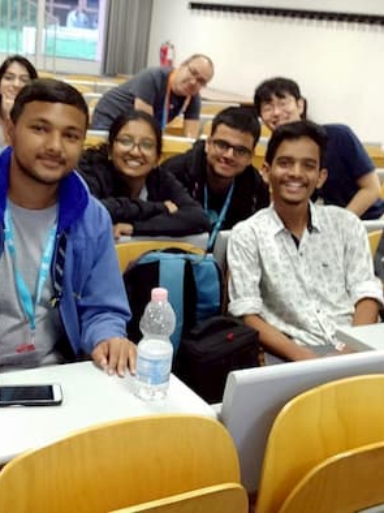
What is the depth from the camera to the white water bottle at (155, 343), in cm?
156.3
